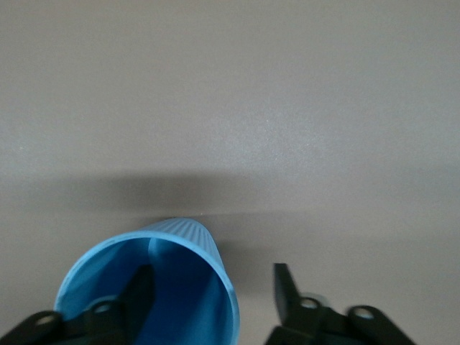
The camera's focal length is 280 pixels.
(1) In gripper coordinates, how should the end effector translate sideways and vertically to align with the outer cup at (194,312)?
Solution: 1.5 centimeters left, 3.8 centimeters down
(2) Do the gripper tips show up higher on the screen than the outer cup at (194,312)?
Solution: yep
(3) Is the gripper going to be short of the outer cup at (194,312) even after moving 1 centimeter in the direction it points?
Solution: yep
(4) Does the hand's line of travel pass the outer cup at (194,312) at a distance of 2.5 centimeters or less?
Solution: nope
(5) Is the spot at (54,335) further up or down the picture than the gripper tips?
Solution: down
